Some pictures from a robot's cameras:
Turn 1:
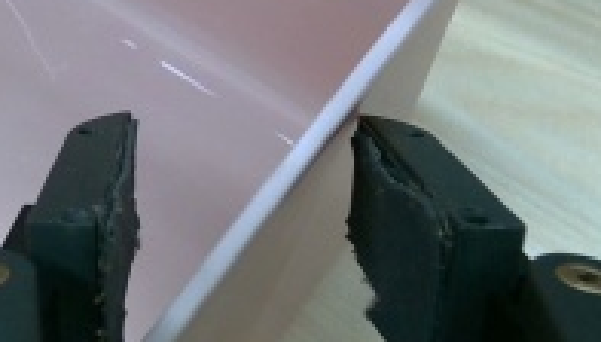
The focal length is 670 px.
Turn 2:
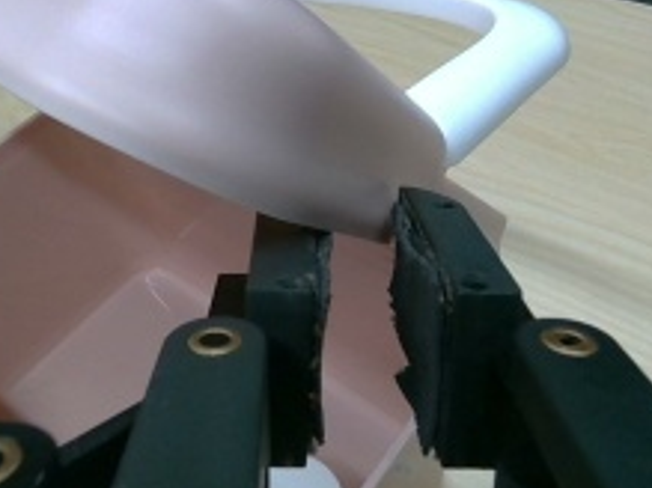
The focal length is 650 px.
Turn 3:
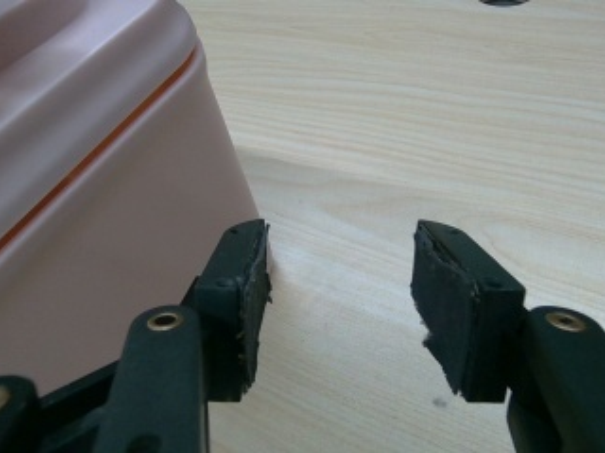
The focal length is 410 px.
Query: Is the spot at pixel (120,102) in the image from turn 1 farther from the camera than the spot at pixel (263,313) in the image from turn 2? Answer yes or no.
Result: Yes
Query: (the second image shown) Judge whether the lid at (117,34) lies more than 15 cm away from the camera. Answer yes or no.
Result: No
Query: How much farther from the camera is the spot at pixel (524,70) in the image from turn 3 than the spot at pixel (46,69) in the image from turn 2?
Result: 21.6 cm
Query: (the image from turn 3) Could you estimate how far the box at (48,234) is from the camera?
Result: 9.6 cm
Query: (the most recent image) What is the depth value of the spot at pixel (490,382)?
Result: 7.6 cm
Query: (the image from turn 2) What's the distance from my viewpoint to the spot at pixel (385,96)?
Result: 9.3 cm
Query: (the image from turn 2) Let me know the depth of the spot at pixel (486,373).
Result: 7.7 cm
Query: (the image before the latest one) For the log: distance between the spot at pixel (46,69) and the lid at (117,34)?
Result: 1.0 cm
